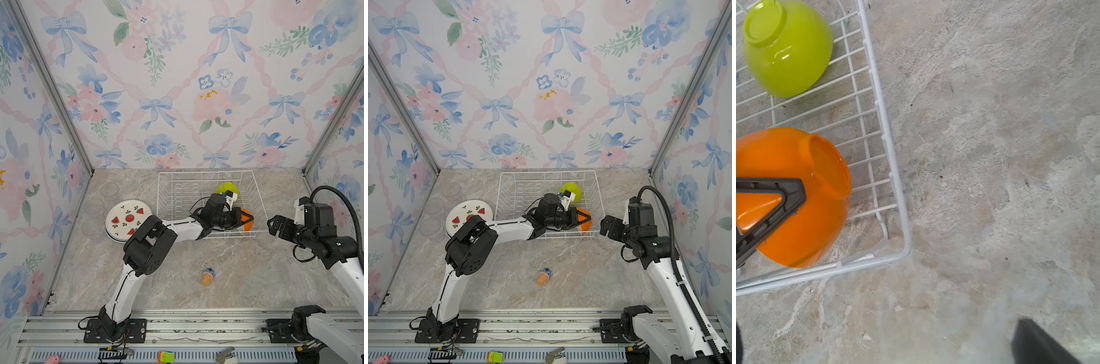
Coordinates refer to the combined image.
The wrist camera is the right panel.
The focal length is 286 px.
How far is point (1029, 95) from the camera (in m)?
0.280
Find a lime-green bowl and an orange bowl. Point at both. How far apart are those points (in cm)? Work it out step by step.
Lime-green bowl: pixel (787, 46), depth ≈ 31.0 cm
Orange bowl: pixel (816, 226), depth ≈ 21.4 cm
Gap across the image ≈ 17.4 cm
Depth gap = 31.0 − 21.4 = 9.6 cm
Straight-line distance = √(gap across the image² + depth gap²) = √(17.4² + 9.6²) = 19.9 cm
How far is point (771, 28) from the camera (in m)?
0.304
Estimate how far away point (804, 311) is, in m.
0.311
